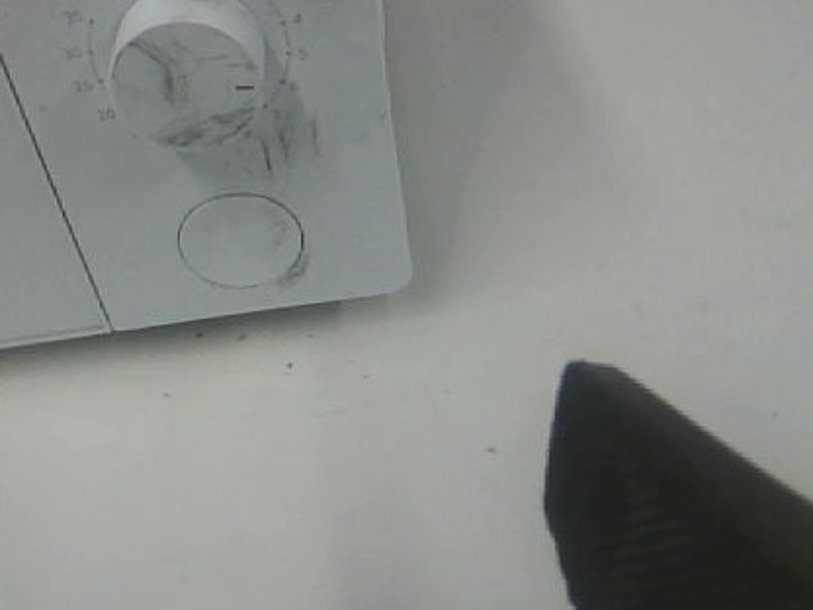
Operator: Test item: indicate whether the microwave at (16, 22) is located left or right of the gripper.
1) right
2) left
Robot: 2) left
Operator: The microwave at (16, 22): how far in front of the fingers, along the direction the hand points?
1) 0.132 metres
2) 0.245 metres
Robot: 1) 0.132 metres
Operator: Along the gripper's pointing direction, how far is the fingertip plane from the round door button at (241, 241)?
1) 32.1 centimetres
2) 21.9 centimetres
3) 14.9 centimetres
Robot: 3) 14.9 centimetres
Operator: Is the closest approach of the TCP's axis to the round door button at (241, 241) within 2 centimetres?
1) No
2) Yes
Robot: 1) No
